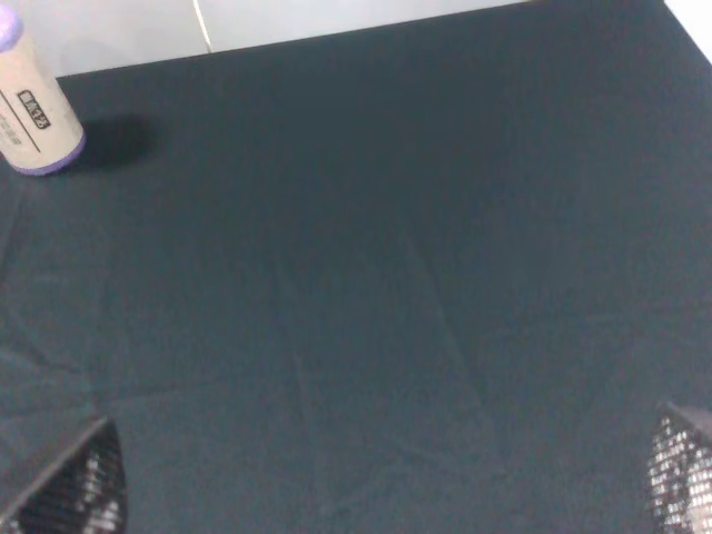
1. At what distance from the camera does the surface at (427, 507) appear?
322 mm
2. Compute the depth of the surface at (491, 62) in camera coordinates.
533 mm
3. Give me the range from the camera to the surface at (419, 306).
395 mm
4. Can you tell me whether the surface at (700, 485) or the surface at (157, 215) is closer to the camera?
the surface at (700, 485)
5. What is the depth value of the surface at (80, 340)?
404 mm
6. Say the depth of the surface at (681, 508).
113 mm
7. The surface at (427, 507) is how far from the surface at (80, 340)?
226 mm
